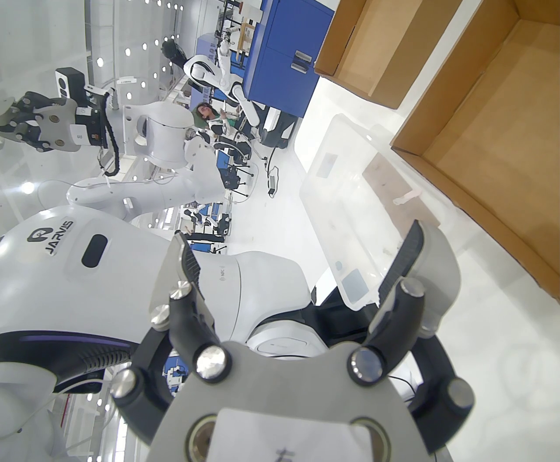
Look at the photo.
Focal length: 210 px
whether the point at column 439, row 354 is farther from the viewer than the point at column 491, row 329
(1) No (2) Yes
1
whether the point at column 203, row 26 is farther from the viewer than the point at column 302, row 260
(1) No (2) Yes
2
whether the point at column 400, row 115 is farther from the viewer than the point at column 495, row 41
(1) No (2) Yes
2
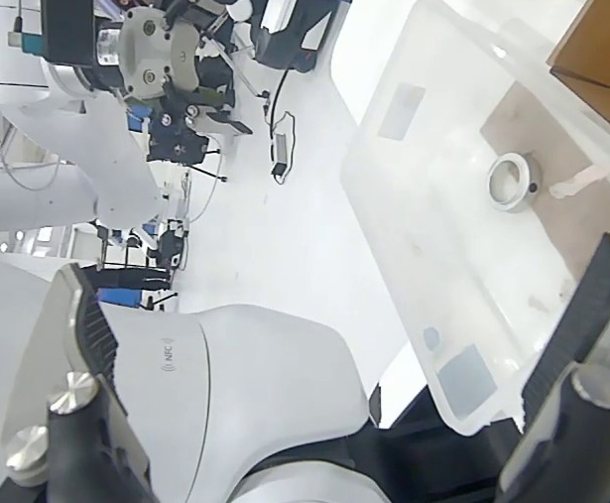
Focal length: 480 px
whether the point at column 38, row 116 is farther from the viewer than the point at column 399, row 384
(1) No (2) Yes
1
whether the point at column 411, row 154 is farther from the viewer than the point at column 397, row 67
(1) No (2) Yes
2
